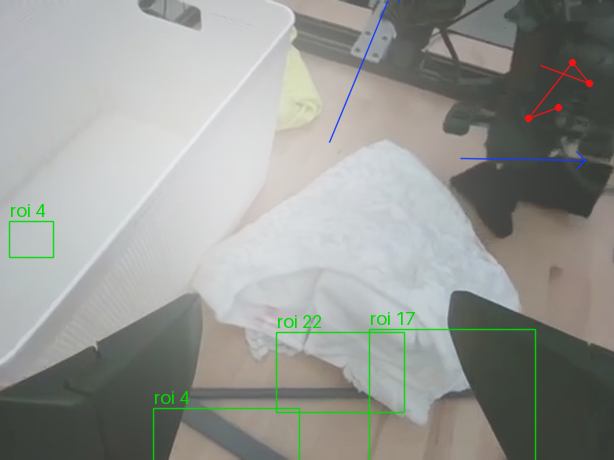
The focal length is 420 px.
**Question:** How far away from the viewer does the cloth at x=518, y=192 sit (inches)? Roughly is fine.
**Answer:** Roughly 22 inches.

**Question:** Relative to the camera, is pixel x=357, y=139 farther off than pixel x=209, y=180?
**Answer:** Yes.

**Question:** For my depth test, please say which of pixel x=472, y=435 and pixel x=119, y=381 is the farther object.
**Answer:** Pixel x=472, y=435.

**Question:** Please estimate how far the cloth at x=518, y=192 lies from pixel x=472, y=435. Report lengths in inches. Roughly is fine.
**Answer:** Roughly 12 inches.

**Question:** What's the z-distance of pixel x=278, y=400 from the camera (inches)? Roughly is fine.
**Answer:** Roughly 16 inches.

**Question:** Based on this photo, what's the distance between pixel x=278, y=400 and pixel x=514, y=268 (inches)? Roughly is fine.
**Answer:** Roughly 13 inches.

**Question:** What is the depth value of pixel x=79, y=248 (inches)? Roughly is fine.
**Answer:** Roughly 18 inches.

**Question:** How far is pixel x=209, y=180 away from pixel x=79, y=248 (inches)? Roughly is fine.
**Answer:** Roughly 9 inches.

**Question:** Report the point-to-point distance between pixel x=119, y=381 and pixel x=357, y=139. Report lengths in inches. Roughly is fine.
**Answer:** Roughly 23 inches.

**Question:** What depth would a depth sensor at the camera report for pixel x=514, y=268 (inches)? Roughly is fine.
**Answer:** Roughly 20 inches.

